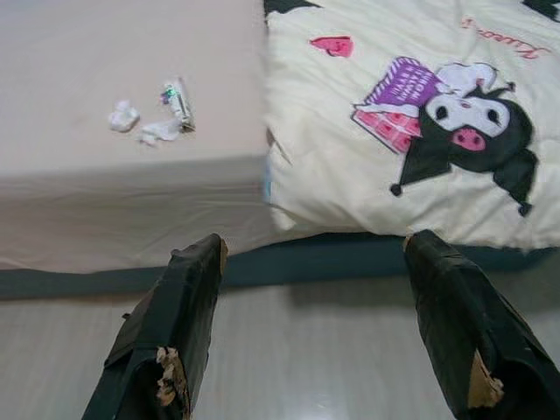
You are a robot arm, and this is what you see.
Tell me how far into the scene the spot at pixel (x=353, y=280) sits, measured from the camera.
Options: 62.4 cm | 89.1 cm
89.1 cm
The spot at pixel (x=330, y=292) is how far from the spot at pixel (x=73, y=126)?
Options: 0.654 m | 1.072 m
0.654 m
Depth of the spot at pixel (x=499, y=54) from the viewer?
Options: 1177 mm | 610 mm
610 mm
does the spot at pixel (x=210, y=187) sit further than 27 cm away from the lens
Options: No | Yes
Yes
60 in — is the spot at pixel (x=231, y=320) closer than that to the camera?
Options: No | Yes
Yes
